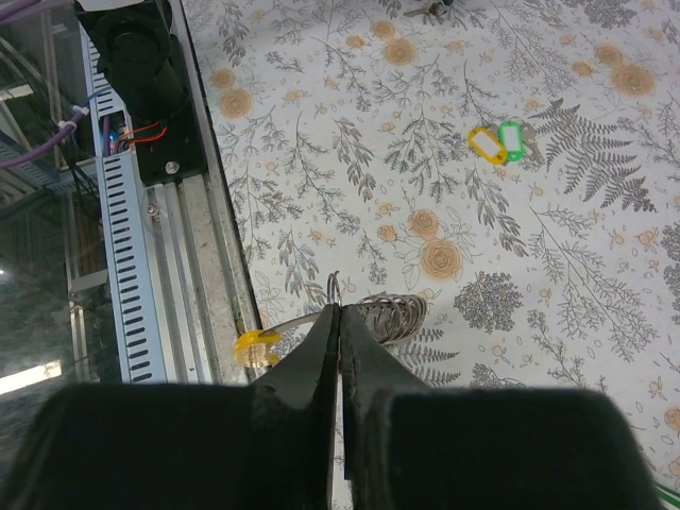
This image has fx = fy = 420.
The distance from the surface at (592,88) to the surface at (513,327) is 29.5 cm.
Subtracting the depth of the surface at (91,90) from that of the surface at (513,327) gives -10.8 cm.
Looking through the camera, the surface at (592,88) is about 46.1 cm away.
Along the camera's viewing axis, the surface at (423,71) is 47.8 cm out.
